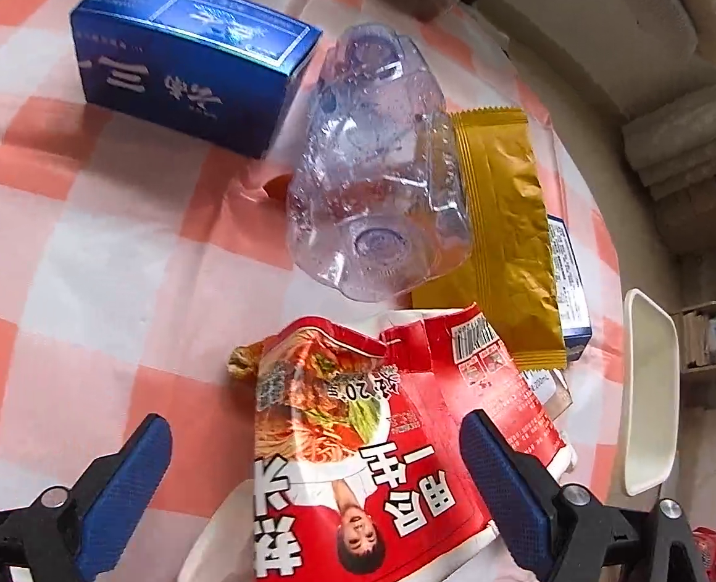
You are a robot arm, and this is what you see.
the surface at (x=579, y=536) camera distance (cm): 5.5
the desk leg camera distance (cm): Not in view.
